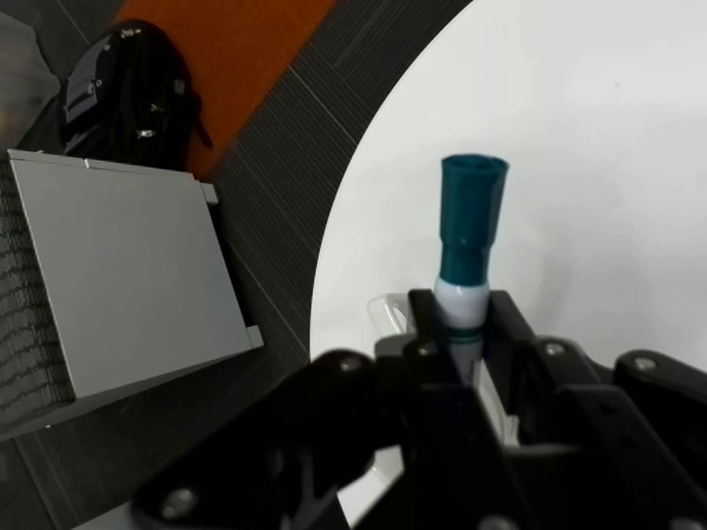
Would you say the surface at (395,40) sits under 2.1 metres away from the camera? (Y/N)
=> Y
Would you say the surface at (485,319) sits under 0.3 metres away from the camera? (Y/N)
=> Y
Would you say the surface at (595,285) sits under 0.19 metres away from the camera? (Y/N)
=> N
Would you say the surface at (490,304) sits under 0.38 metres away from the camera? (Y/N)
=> Y
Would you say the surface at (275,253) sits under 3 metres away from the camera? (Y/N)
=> Y
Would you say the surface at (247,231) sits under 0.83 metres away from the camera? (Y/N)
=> N
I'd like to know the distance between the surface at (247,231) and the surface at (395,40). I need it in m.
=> about 0.567 metres
